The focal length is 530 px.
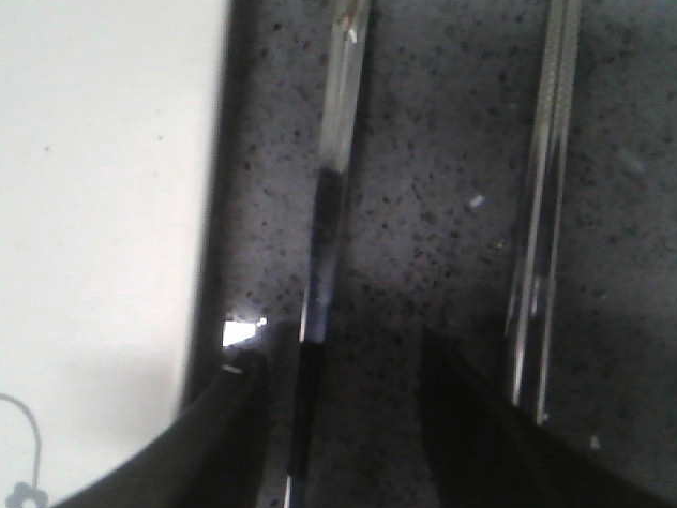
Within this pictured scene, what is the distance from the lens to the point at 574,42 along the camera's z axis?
12.6 centimetres

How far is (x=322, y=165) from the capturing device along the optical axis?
0.130 meters

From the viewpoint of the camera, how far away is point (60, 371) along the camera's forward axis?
0.442 feet

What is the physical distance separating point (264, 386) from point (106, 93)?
8.2 centimetres

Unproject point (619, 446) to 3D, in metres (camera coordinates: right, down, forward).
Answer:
(0.068, 0.047, 0.131)

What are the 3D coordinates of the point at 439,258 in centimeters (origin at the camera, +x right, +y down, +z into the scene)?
(2.5, 0.1, 13.1)

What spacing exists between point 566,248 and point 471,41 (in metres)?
0.055

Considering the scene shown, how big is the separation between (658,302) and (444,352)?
59mm

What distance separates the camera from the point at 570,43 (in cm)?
12.6

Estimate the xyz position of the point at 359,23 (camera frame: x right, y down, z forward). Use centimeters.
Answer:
(0.5, -5.7, 12.9)

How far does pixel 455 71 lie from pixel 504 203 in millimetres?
34

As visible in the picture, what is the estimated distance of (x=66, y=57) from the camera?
5.16 inches

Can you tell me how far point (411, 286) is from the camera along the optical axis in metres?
0.132

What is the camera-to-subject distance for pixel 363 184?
0.131 meters

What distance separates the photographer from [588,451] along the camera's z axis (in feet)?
0.430

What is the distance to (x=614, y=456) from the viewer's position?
0.430 ft

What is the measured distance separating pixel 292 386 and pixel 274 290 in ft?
0.080
